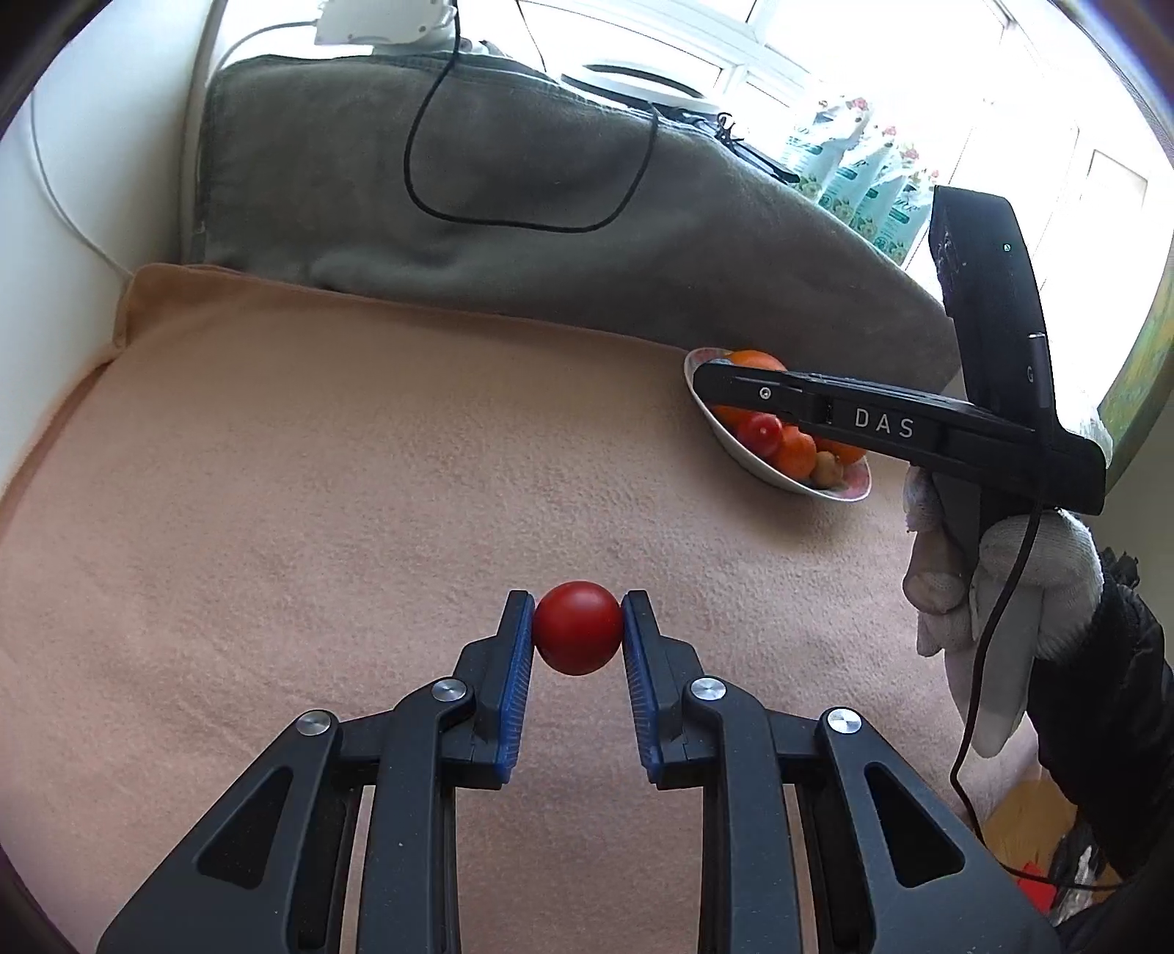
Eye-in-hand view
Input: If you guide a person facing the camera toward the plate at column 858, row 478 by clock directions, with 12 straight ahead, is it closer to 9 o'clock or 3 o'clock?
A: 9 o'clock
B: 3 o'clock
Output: A
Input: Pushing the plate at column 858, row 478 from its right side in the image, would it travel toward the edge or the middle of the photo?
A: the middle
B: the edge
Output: A
